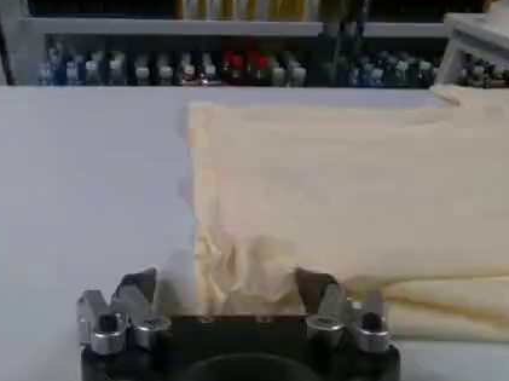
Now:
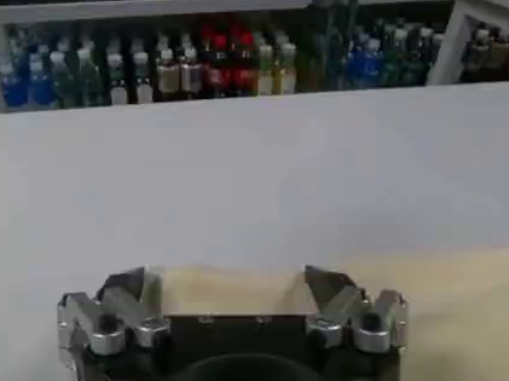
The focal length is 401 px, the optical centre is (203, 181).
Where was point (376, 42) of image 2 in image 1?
[380, 72]
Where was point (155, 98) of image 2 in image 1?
hidden
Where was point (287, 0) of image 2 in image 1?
[300, 28]
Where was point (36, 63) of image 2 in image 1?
[72, 70]
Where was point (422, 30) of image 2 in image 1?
[422, 64]
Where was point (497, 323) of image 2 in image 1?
[427, 220]
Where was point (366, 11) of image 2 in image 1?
[372, 44]
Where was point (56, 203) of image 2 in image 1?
[116, 140]
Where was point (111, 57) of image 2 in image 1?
[140, 69]
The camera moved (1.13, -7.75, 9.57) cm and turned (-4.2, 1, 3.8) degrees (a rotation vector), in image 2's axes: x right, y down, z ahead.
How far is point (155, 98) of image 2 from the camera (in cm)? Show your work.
In image 1: hidden, so can't triangulate
Estimated depth ~ 120.0 cm
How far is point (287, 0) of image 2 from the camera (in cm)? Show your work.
In image 1: (300, 28)
Lens distortion: small
Without the rotation = (300, 28) rotated by (4.2, -1, -3.8) degrees = (284, -12)
Parallax in y = -12 - 0 = -12 px
Pixels from centre = -12 - 181 = -193 px
Depth = (focal length * move down - pixels from centre * move ahead) / parallax = (401 * (-7.75) - (-193) * 9.57) / (-12) = (-3107.75 - (-1847.01)) / (-12) = -1260.74 / (-12) = 105.1 cm
